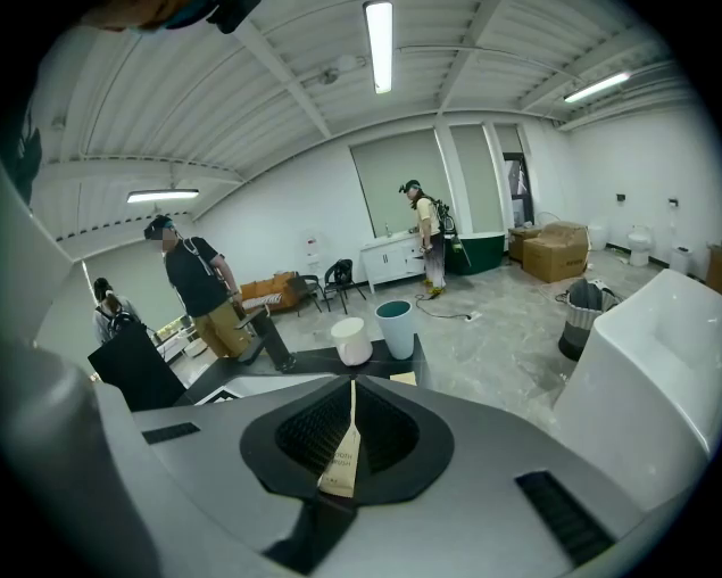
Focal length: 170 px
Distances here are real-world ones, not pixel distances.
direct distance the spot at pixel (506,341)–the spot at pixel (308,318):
259 centimetres
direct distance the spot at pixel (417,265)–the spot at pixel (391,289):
57 centimetres
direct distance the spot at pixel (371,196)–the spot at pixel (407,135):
134 centimetres
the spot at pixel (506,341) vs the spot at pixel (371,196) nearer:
the spot at pixel (506,341)
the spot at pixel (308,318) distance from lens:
272 centimetres
